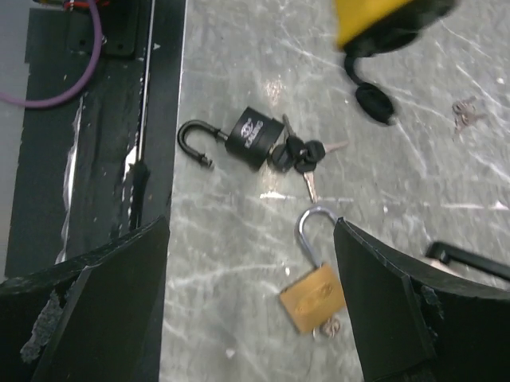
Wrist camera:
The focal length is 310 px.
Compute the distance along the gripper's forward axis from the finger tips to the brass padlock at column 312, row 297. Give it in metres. 0.047 metres
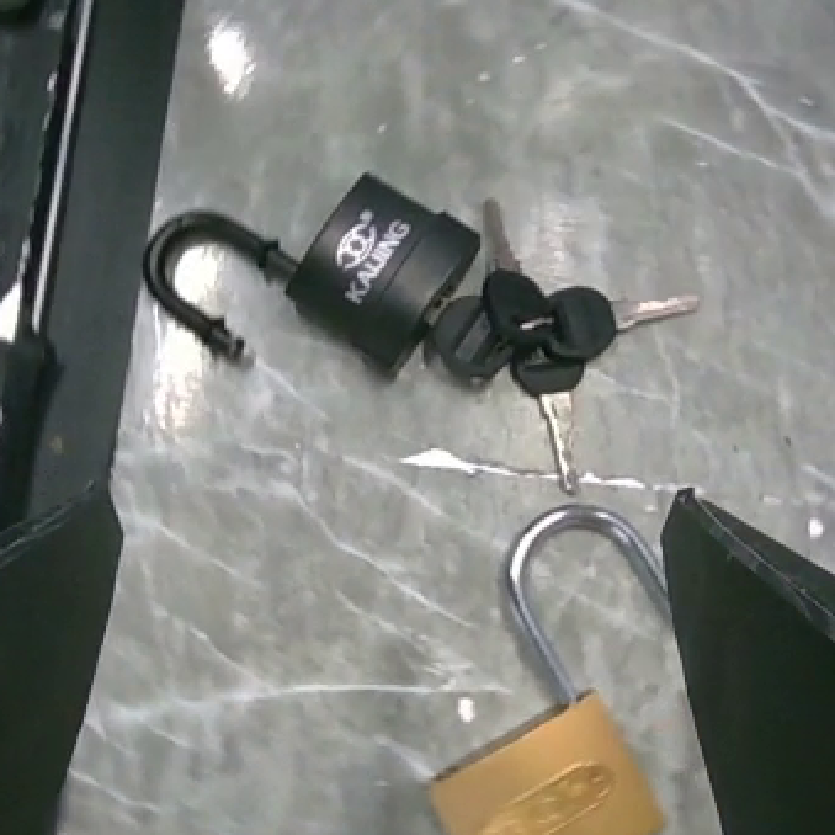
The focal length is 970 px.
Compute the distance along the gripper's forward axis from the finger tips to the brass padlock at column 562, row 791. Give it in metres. 0.025 metres
